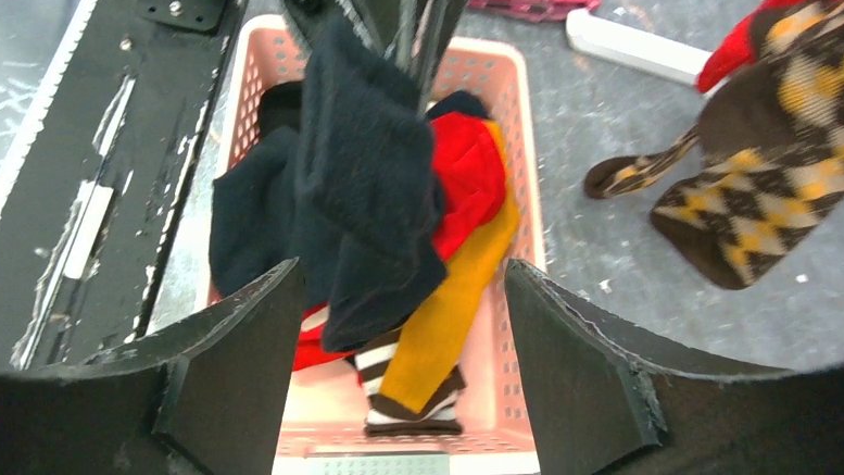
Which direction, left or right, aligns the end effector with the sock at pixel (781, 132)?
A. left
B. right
B
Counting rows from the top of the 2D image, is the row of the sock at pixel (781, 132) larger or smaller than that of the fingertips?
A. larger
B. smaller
B
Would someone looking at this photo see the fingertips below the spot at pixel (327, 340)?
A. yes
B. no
B
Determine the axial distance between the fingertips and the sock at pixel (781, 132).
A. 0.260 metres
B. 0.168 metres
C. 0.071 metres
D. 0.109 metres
D
